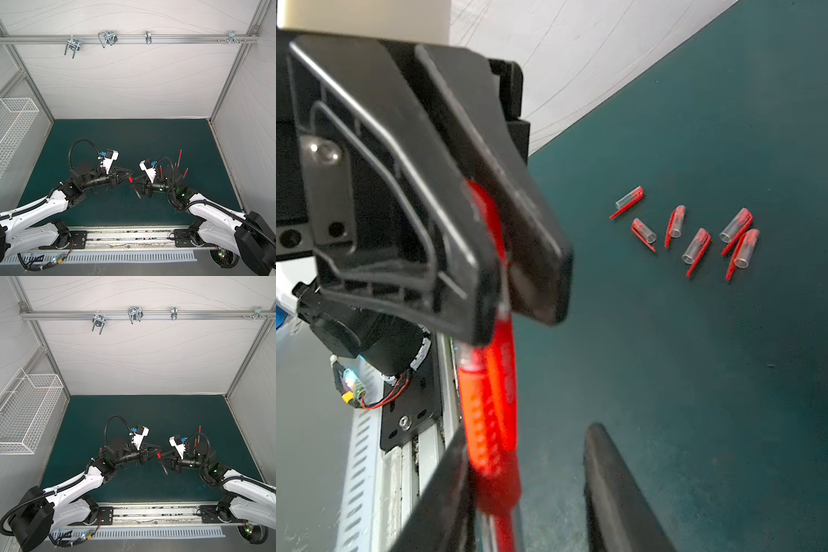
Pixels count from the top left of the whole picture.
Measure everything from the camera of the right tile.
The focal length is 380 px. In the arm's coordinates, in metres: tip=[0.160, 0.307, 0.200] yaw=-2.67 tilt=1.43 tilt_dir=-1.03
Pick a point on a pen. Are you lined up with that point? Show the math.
Pen: at (481, 429)
Going straight down, the gripper lands at: (527, 448)
Gap right in the picture ≈ 0.002 m
Gap up in the picture ≈ -0.008 m (measured parallel to the ground, though from here the point appears above the landing spot)
Picture right, in the arm's axes = (cos(yaw), sin(yaw)) = (cos(-2.67), sin(-2.67)) = (-0.891, -0.454)
Picture up, in the arm's axes = (-sin(yaw), cos(yaw)) = (0.454, -0.891)
Move = gap right × picture right + gap up × picture up = 0.002 × (-0.891, -0.454) + (-0.008) × (0.454, -0.891) = (-0.005, 0.006) m
New position = tip + move = (0.160, 0.307) + (-0.005, 0.006) = (0.155, 0.313) m
Distance to move = √((-0.005)² + 0.006²) = 0.008 m
Lined up (within 0.02 m)? 0.008 < 0.02, so yes
